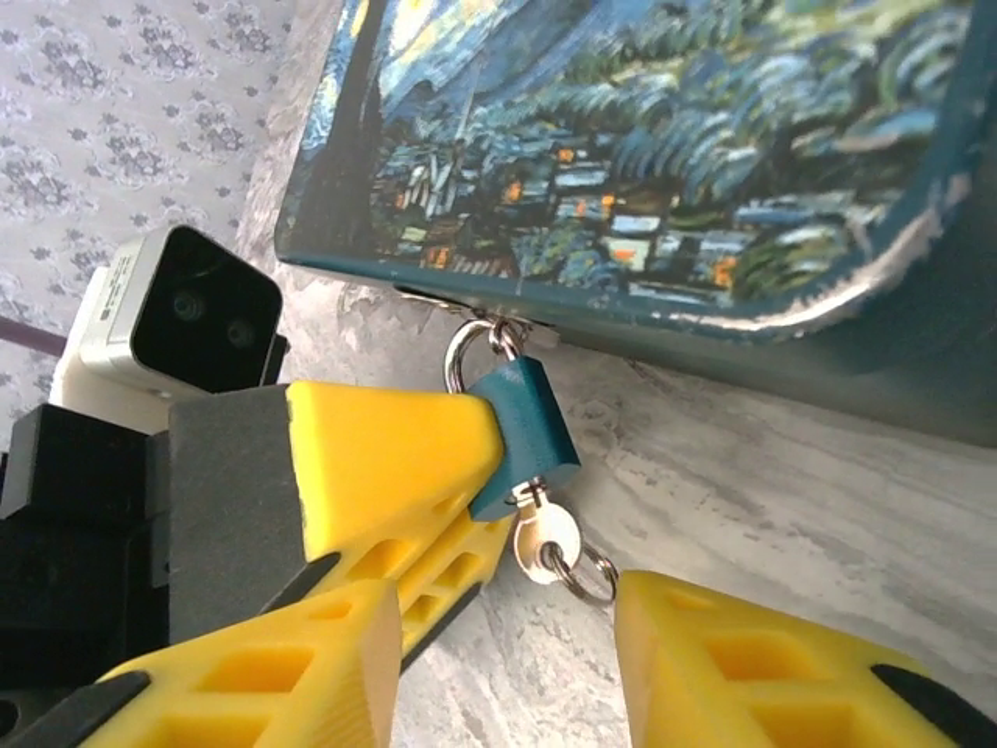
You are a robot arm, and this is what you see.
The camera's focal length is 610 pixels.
### With y growing downward, would a filter keeping objects whose y is smaller than the y of the smooth teal padlock at (522, 429) keep the round silvery key at (546, 546)?
no

### Using screen coordinates where y increases downward, is the dy needed to move a cursor from the smooth teal padlock at (522, 429) to the round silvery key at (546, 546) positive or negative?
positive

